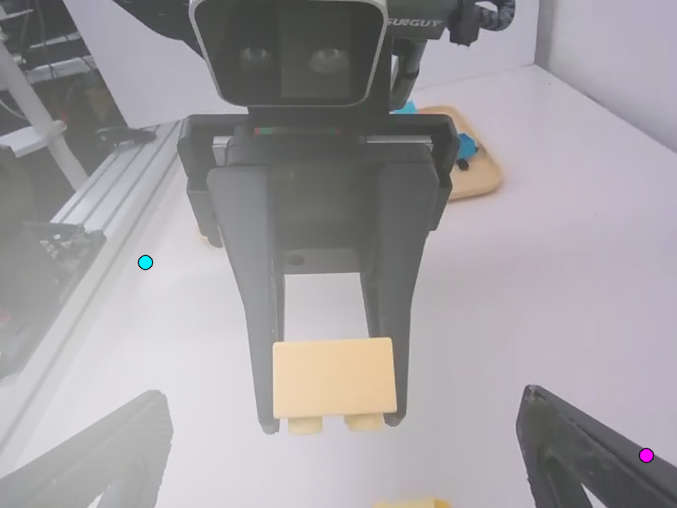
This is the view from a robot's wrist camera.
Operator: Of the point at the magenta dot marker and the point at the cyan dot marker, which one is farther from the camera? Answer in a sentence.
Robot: The point at the cyan dot marker lies farther out.
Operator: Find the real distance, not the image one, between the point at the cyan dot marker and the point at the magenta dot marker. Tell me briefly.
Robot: Close to 20.9 inches.
